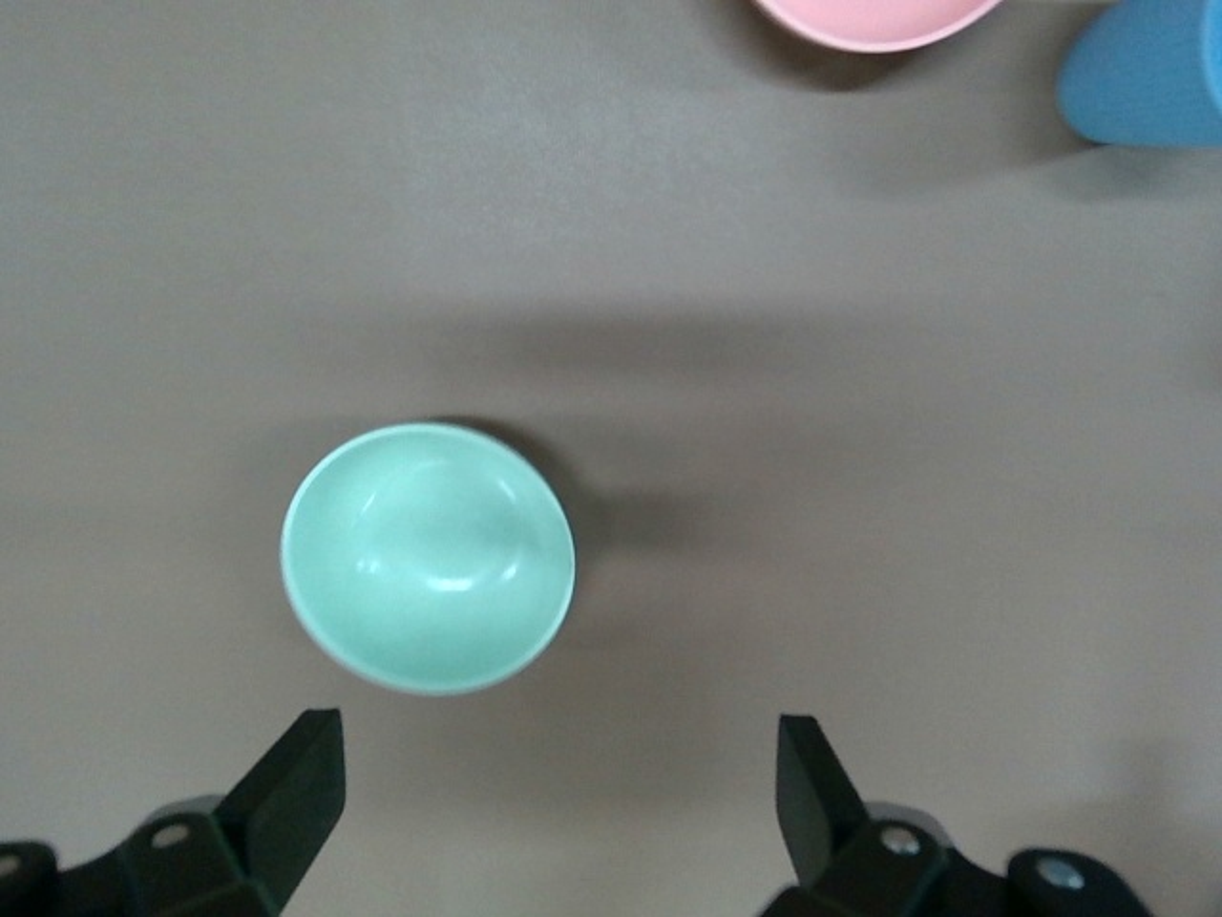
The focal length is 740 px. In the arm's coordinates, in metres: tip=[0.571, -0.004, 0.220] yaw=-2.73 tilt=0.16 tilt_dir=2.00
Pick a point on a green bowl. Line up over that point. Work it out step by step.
Green bowl: pixel (430, 562)
Where the gripper would land: (589, 457)
Offset right in the image ≈ -0.084 m
Offset up in the image ≈ -0.055 m
Image right, in the arm's axes = (cos(yaw), sin(yaw)) = (cos(-2.73), sin(-2.73)) = (-0.916, -0.400)
Image up, in the arm's axes = (-sin(yaw), cos(yaw)) = (0.400, -0.916)
Move = offset right × image right + offset up × image up = -0.084 × (-0.916, -0.400) + (-0.055) × (0.400, -0.916) = (0.055, 0.084) m
New position = tip + move = (0.571, -0.004) + (0.055, 0.084) = (0.626, 0.080) m
Length of the move = √(0.055² + 0.084²) = 0.100 m
Lined up already (within 0.02 m)? 0.100 ≥ 0.02, so no
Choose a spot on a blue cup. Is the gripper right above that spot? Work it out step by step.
Blue cup: pixel (1138, 85)
Where the gripper would land: (589, 457)
Offset right in the image ≈ 0.212 m
Offset up in the image ≈ 0.162 m
Image right, in the arm's axes = (cos(yaw), sin(yaw)) = (cos(-2.73), sin(-2.73)) = (-0.916, -0.400)
Image up, in the arm's axes = (-sin(yaw), cos(yaw)) = (0.400, -0.916)
Move = offset right × image right + offset up × image up = 0.212 × (-0.916, -0.400) + 0.162 × (0.400, -0.916) = (-0.129, -0.233) m
New position = tip + move = (0.571, -0.004) + (-0.129, -0.233) = (0.442, -0.237) m
Length of the move = √((-0.129)² + (-0.233)²) = 0.266 m
Lined up (within 0.02 m)? 0.266 ≥ 0.02, so no
